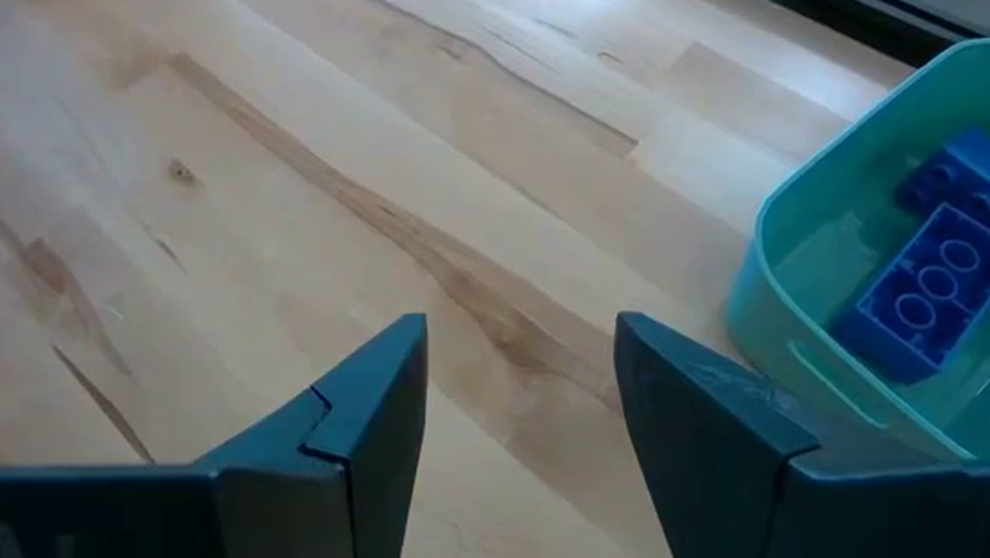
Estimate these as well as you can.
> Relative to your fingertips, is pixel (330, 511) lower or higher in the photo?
Lower
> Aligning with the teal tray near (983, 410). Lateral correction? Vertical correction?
Right by 166 millimeters, down by 71 millimeters
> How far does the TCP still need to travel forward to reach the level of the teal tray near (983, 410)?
About 76 millimeters
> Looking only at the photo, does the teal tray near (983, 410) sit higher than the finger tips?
No
